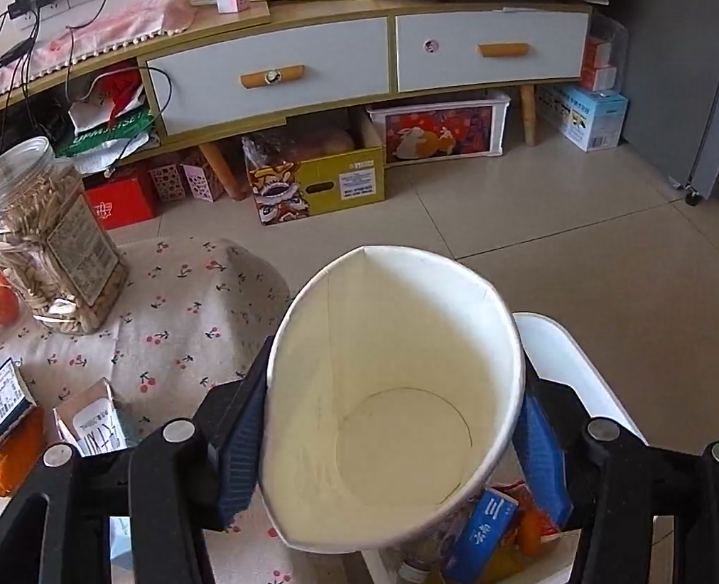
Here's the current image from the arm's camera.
Prompt: What's the as-the-crow-flies distance from the white plastic waste bin near (571, 371) to pixel (273, 345), in cm? Answer in JSON.
Response: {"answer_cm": 31.6}

Prompt: More than 5.6 cm between the camera and the squashed white paper cup near (393, 407)? Answer in JSON.
Response: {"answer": true}

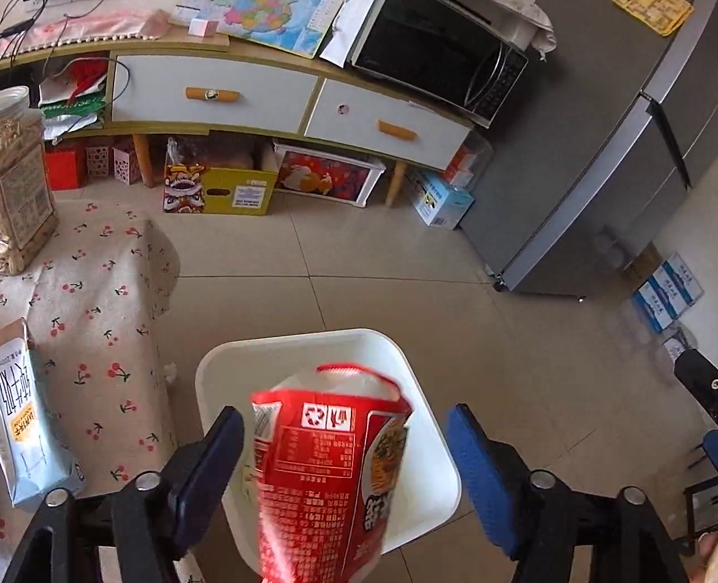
Prompt: What's the as-the-crow-flies distance from the red noodle cup near (328, 500) to pixel (419, 282), in cm? Answer in JSON.
Response: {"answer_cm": 93.6}

Prompt: More than 200 cm between the camera and pixel (419, 282)? Answer in JSON.
Response: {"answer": false}

